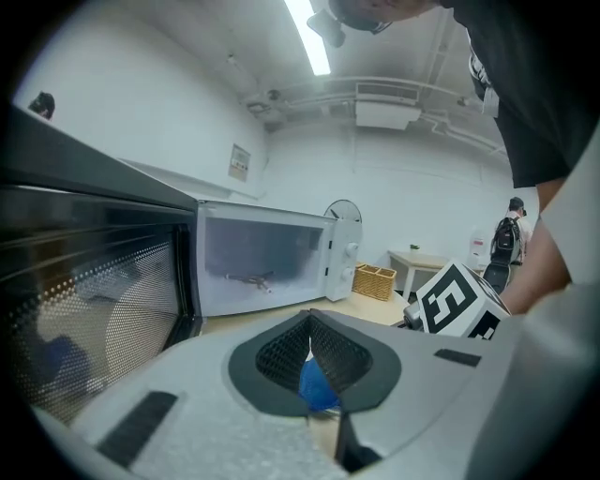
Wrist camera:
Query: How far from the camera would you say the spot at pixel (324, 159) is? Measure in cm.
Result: 230.9 cm
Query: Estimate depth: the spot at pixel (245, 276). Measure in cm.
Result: 44.1 cm
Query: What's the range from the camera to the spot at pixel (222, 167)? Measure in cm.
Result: 180.5 cm
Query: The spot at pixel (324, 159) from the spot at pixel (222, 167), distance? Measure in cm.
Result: 168.6 cm
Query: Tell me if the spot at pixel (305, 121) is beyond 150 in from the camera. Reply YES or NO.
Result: NO
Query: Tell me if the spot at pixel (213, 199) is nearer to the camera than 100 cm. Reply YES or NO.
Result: NO
